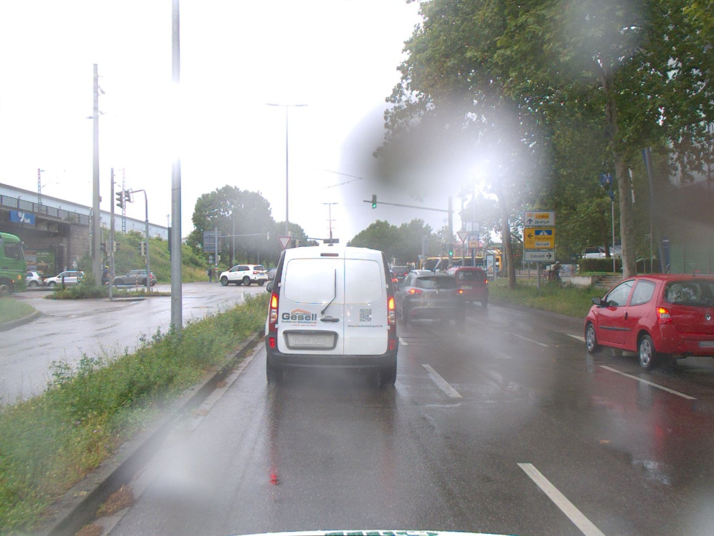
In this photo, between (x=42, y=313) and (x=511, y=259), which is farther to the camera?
(x=511, y=259)

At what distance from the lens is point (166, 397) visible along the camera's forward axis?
6.95m

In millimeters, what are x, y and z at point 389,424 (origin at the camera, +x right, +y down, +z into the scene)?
(391, 1809, 8784)

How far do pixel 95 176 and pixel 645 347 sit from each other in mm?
36772

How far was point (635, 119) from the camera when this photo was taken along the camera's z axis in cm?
1927

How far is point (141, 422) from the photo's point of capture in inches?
234

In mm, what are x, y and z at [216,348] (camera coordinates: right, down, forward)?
(-1958, 1059, 9988)

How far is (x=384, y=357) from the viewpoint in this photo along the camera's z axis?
8.86 m

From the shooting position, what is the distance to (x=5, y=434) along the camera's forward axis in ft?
17.6

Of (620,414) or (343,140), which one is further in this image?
(343,140)

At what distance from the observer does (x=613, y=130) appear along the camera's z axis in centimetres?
2280

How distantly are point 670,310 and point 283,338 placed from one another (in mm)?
6075

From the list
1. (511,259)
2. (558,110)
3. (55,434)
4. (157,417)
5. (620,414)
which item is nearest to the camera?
(55,434)

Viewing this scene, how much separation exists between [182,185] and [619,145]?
16.1m

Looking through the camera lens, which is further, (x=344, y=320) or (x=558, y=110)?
(x=558, y=110)

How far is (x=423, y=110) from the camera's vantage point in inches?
1516

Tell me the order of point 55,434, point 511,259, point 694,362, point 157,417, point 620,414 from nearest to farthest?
point 55,434, point 157,417, point 620,414, point 694,362, point 511,259

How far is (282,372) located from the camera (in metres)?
8.79

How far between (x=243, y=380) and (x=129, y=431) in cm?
351

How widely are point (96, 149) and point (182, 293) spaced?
34.0 metres

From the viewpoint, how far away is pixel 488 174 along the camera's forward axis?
128 feet

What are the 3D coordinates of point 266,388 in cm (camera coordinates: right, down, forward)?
(-111, 142, 886)

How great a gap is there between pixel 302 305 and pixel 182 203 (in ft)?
11.1
